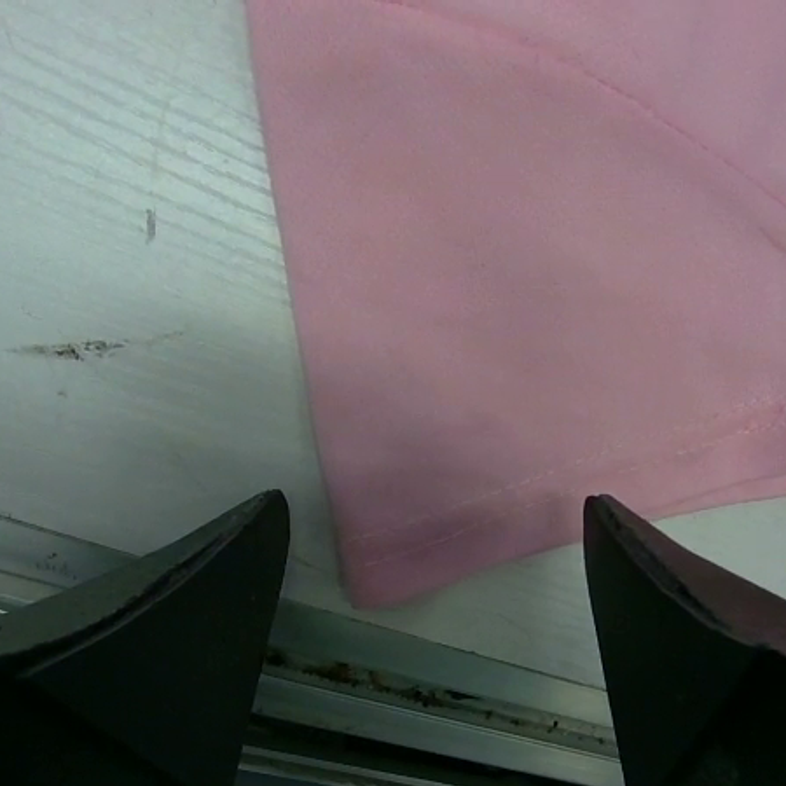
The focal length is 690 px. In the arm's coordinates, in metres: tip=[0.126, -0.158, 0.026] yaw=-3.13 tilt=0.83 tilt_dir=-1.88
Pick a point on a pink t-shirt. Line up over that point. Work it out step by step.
Pink t-shirt: pixel (662, 254)
Going straight down, the gripper lands at: (422, 495)
Error right in the image ≈ 0.060 m
Error up in the image ≈ 0.057 m
Image right, in the arm's axes = (cos(yaw), sin(yaw)) = (cos(-3.13), sin(-3.13)) = (-1.000, -0.012)
Image up, in the arm's axes = (-sin(yaw), cos(yaw)) = (0.012, -1.000)
Move = error right × image right + error up × image up = 0.060 × (-1.000, -0.012) + 0.057 × (0.012, -1.000) = (-0.059, -0.058) m
Target = tip + move = (0.126, -0.158) + (-0.059, -0.058) = (0.067, -0.216) m
Length of the move = √((-0.059)² + (-0.058)²) = 0.083 m
Lined up already (within 0.02 m)? 0.083 ≥ 0.02, so no
